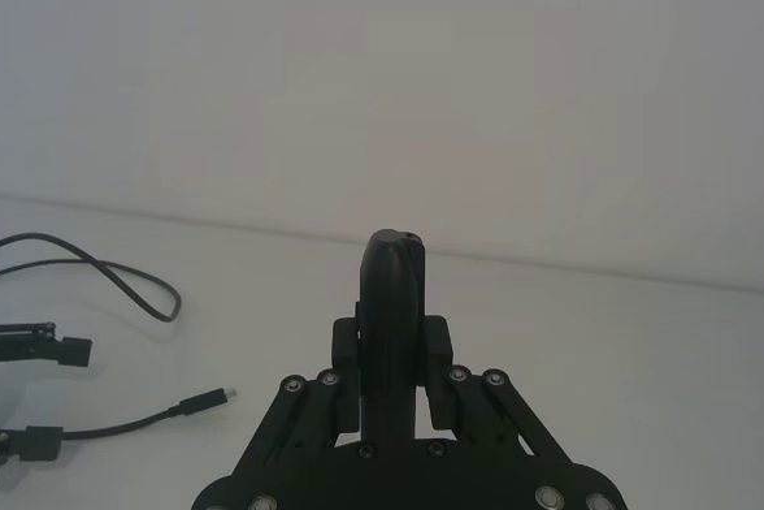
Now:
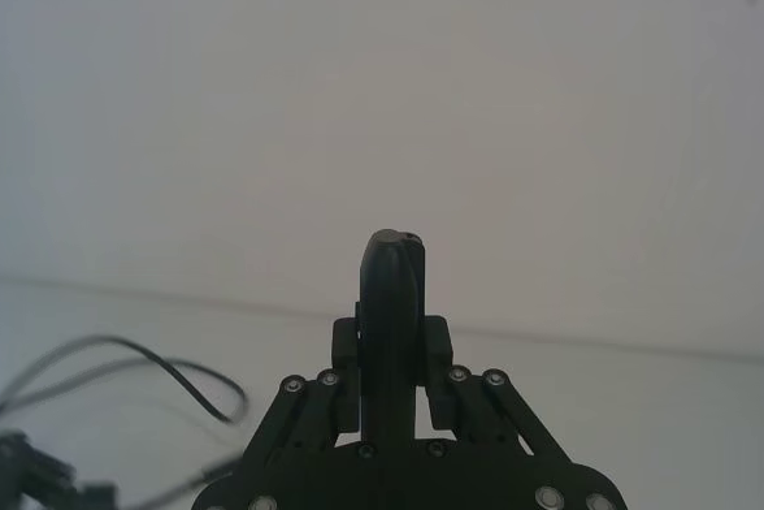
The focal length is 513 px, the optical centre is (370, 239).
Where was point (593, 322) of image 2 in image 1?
[531, 244]
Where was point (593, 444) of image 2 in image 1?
[519, 351]
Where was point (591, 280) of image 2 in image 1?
[533, 202]
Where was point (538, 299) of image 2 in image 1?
[481, 220]
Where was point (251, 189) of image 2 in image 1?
[195, 90]
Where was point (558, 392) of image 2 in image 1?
[492, 305]
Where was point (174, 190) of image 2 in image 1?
[112, 87]
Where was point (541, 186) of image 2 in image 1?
[492, 103]
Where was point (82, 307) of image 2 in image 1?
[9, 208]
